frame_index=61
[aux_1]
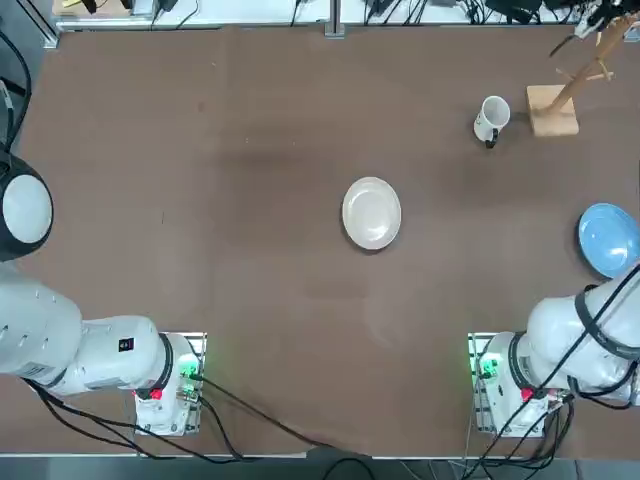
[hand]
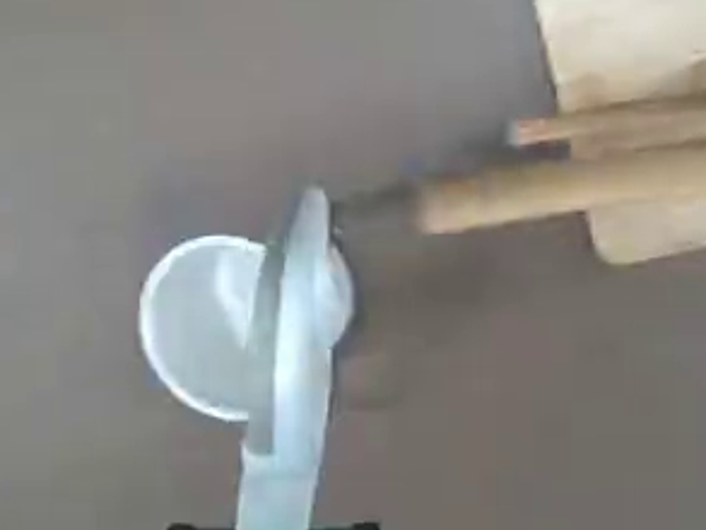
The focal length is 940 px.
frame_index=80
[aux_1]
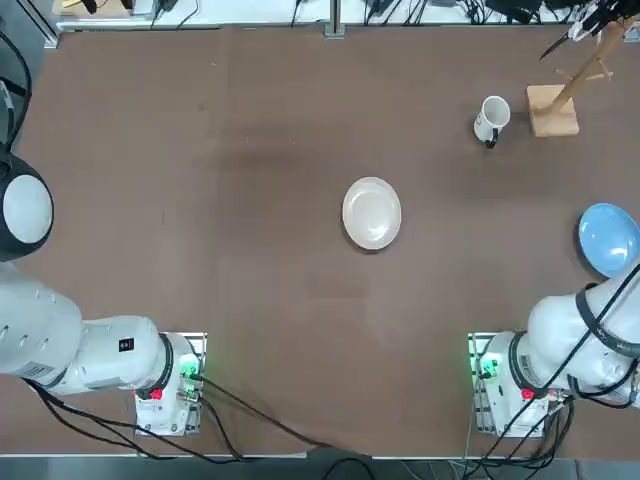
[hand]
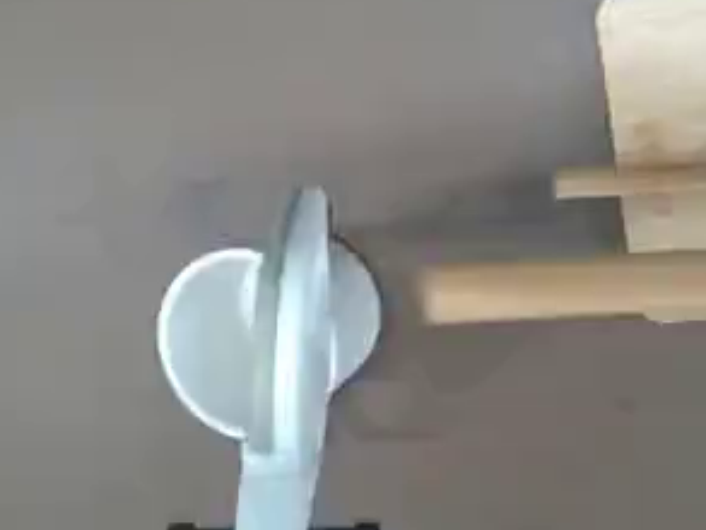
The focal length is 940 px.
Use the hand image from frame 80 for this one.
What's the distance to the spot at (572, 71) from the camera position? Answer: About 45.8 cm
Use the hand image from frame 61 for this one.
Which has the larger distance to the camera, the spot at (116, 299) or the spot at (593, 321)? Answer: The spot at (116, 299)
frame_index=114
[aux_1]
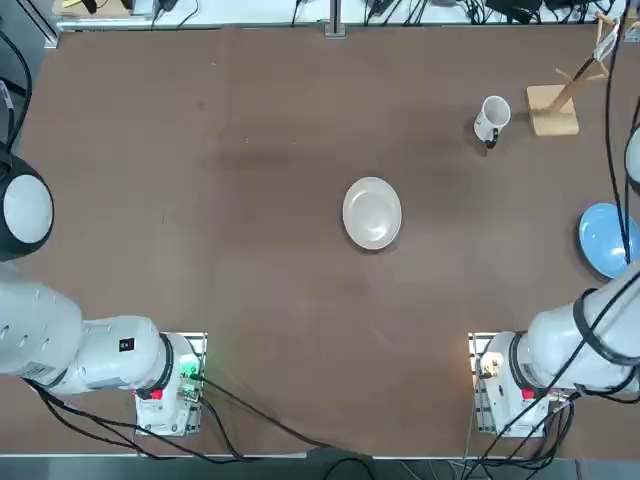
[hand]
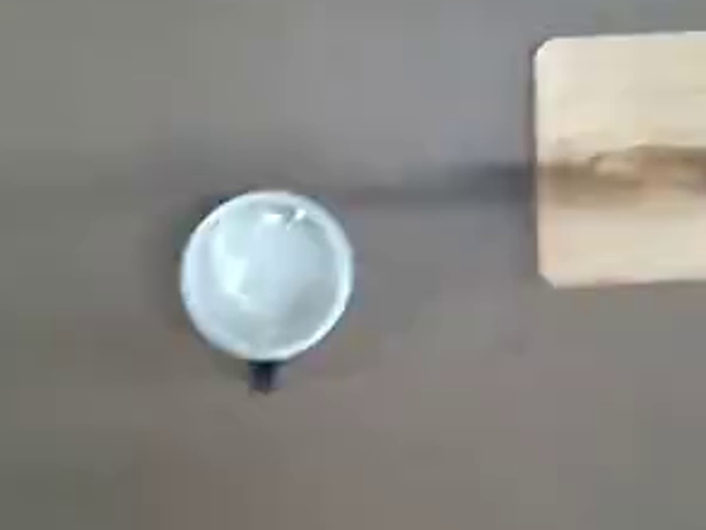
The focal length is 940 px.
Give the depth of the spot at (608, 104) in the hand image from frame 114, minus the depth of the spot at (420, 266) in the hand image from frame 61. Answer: 8.4 cm
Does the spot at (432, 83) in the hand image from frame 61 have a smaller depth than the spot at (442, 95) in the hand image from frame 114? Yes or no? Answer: Yes
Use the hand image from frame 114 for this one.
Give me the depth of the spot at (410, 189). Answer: About 61.6 cm
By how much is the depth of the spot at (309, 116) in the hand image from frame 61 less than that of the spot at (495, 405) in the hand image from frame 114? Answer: 12.2 cm
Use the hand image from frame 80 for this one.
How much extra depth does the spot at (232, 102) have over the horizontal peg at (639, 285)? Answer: About 37.3 cm
